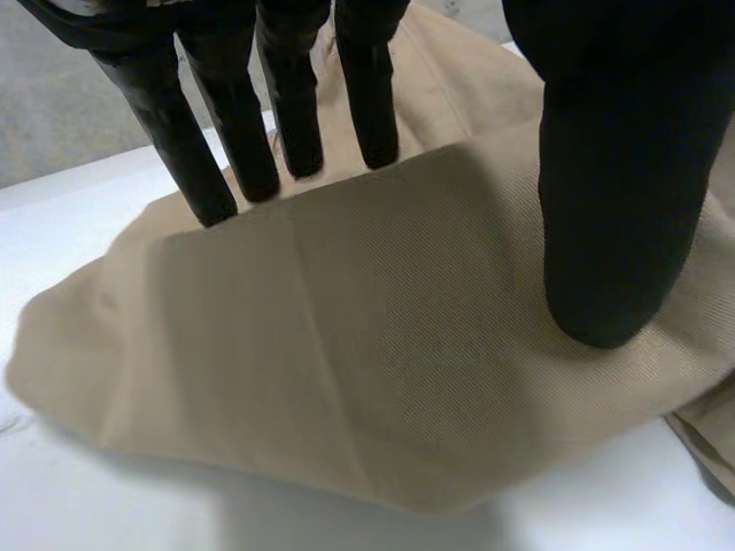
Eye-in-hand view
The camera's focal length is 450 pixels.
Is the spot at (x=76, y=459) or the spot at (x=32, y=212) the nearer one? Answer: spot at (x=76, y=459)
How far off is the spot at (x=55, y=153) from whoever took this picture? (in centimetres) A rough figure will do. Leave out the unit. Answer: 66
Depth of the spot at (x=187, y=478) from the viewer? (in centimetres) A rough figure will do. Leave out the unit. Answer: 17
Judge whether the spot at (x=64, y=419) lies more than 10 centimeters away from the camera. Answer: Yes.
